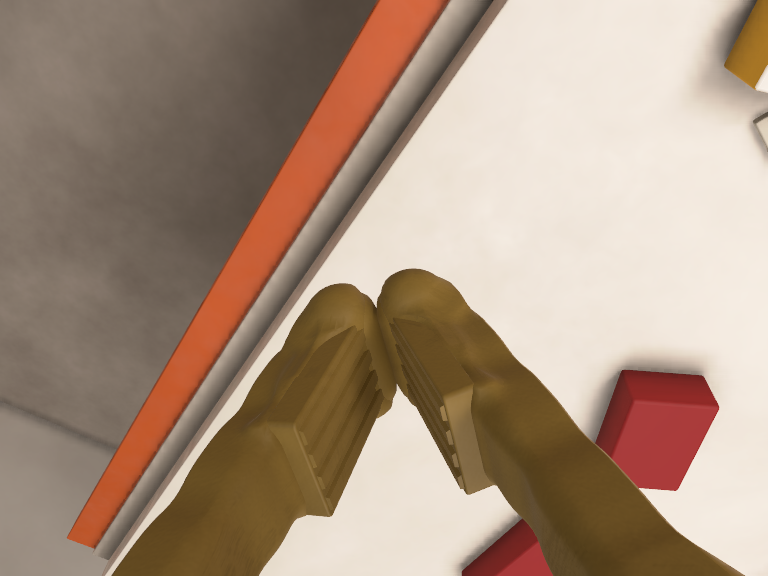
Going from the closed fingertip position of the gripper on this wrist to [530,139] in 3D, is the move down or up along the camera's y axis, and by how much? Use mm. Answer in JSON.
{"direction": "up", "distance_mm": 137}

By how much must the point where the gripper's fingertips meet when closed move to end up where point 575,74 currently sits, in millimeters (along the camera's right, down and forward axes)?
(154, -181, 358)

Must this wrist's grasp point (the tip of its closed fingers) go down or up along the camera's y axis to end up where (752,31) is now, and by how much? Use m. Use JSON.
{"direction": "up", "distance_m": 0.198}

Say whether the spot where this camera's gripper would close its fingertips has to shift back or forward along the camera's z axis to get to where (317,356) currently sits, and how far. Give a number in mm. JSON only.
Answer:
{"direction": "back", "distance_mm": 23}

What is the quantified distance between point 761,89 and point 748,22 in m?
0.063

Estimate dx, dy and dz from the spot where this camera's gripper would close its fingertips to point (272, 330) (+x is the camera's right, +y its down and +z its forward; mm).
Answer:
(-127, 39, 559)

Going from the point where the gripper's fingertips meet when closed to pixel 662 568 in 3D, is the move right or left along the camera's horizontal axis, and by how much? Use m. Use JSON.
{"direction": "right", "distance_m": 0.028}

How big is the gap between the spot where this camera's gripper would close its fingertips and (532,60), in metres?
0.420

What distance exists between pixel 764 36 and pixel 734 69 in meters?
0.032

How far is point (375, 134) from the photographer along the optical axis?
586 mm

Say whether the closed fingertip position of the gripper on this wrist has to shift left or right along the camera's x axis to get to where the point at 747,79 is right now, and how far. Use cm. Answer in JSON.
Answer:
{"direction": "right", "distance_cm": 26.3}

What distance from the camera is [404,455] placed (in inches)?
30.60

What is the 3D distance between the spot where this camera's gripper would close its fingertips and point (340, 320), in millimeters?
19

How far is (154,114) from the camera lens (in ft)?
4.691

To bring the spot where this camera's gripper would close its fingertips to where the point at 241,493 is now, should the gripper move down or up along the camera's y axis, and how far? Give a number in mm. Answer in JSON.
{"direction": "down", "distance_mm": 21}

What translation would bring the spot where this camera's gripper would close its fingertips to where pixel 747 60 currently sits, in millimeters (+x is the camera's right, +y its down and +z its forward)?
(266, -176, 314)

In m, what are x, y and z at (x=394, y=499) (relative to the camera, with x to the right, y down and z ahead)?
(0.014, 0.287, 0.831)

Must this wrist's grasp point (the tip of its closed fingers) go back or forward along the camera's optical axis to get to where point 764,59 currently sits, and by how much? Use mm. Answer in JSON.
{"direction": "forward", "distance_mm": 294}

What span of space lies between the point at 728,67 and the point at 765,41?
0.134 ft

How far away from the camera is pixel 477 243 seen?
59.1 cm
